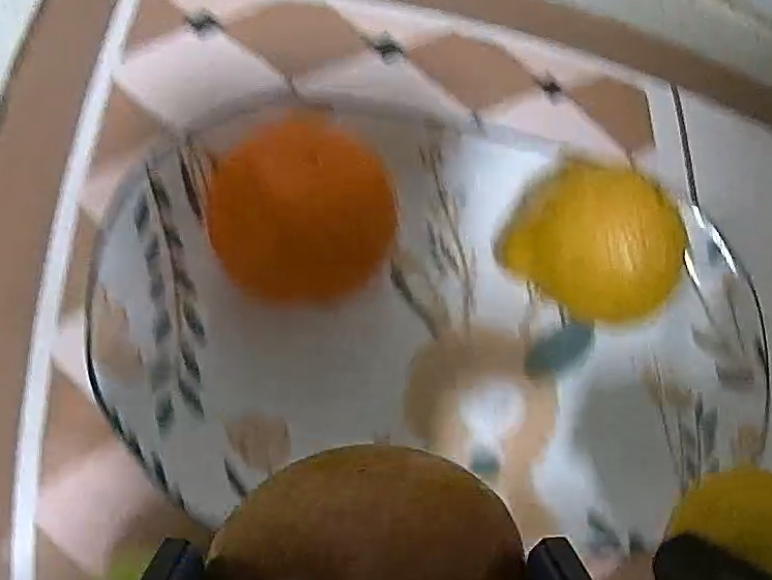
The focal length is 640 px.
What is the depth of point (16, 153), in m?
0.220
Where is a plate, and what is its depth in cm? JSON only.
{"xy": [141, 402], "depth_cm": 19.8}
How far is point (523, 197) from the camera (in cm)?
24.8
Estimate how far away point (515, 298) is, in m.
0.248
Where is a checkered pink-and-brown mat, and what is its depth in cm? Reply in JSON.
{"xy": [253, 28], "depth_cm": 25.1}
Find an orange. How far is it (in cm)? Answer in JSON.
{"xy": [300, 208], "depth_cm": 18.4}
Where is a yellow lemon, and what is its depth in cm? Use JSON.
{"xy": [600, 241], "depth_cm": 19.9}
